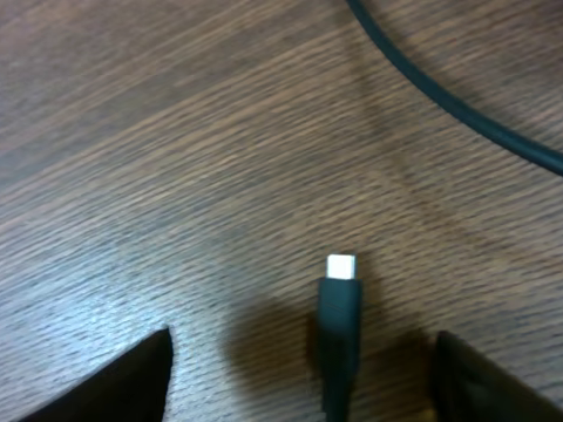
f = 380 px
- the spot at (19, 324) camera depth (centimeters): 13.5
- the spot at (122, 315) depth from viewpoint (centimeters): 12.5
- the spot at (248, 352) z-depth (centimeters): 11.3
- estimated depth of the spot at (151, 374) (centimeters): 8.2
- est. distance the spot at (122, 315) to the spot at (270, 106) (centimeters): 8.3
- the spot at (355, 88) ↔ the spot at (248, 352) distance (centimeters): 8.7
- the spot at (221, 367) camera depth (centimeters): 11.4
